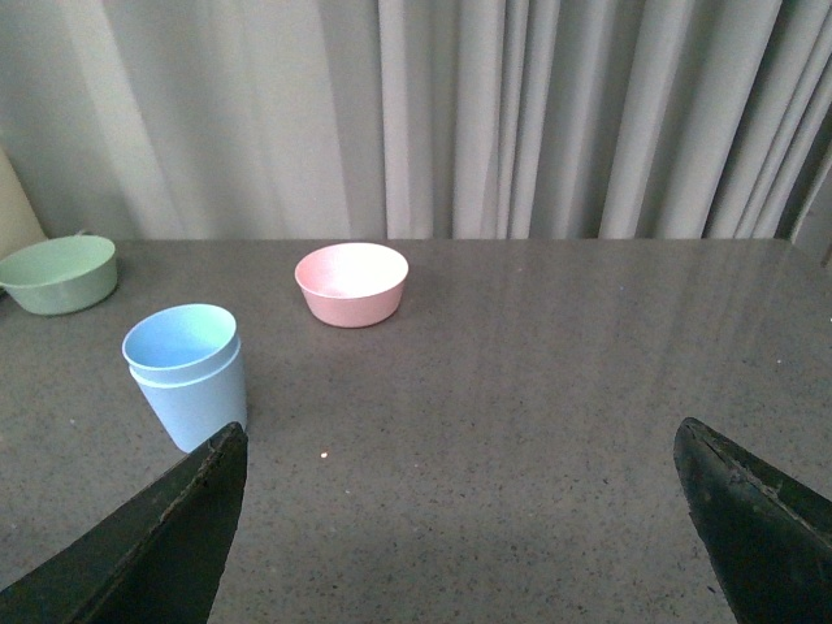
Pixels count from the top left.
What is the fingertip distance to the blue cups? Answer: 29.5cm
